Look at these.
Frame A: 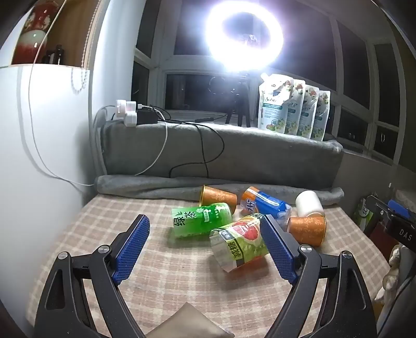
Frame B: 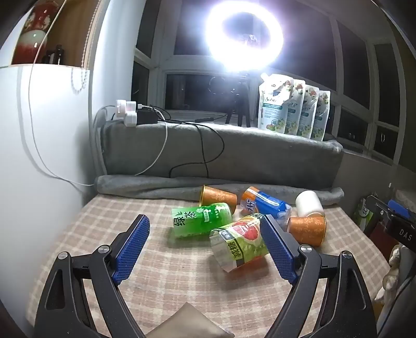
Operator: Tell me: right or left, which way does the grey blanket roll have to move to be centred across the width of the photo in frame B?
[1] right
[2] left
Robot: 1
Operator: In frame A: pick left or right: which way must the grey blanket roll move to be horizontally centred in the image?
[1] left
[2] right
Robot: 2
